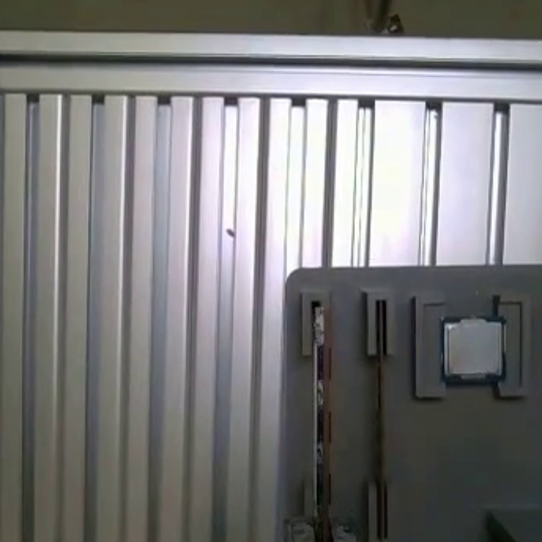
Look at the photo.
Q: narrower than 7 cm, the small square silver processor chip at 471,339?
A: Yep
